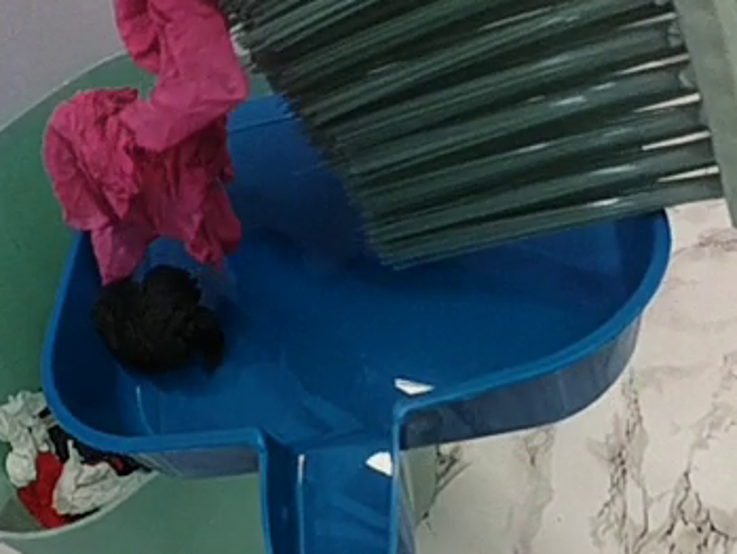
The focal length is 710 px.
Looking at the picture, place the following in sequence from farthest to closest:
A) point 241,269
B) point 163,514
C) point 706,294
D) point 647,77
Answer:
1. point 706,294
2. point 163,514
3. point 241,269
4. point 647,77

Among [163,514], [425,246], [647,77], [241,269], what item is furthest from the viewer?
[163,514]

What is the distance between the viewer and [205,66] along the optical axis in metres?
0.12

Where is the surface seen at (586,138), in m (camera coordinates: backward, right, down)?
(-0.100, 0.032, -0.021)

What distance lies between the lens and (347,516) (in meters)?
0.09

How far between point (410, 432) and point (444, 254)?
35mm

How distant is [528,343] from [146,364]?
73 mm

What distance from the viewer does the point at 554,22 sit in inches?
3.52

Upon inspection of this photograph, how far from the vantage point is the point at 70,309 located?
0.13m

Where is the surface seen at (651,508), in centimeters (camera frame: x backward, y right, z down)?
(-40.0, 17.6, 13.9)

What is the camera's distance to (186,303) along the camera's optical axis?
136mm

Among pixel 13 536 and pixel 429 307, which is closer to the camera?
pixel 429 307

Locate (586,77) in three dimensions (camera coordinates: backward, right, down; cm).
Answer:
(-9.4, 3.0, -2.8)

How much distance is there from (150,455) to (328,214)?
0.220 ft

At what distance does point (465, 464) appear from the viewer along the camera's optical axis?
0.44 metres

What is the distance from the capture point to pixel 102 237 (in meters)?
0.14

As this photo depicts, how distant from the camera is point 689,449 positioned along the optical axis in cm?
42.1

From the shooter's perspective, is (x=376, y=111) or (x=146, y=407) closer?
(x=376, y=111)

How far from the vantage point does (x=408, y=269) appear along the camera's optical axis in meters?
0.14

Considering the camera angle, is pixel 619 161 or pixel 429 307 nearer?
pixel 619 161

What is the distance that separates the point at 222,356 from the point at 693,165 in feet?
0.30

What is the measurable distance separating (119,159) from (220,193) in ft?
0.08
